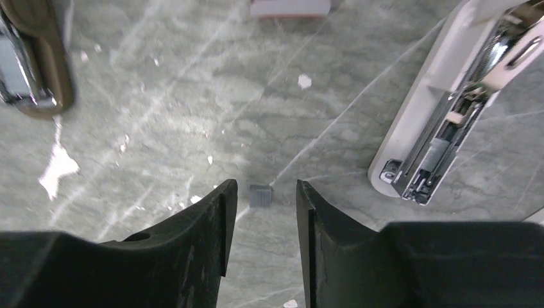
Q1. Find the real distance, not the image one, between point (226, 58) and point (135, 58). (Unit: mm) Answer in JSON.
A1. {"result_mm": 46}

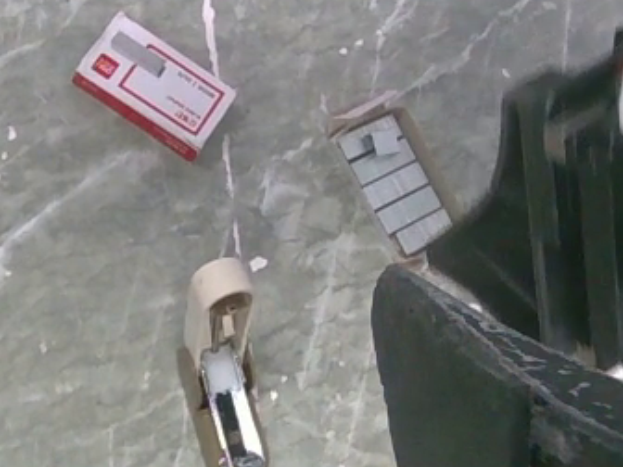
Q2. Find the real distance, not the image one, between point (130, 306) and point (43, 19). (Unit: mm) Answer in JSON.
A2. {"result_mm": 143}

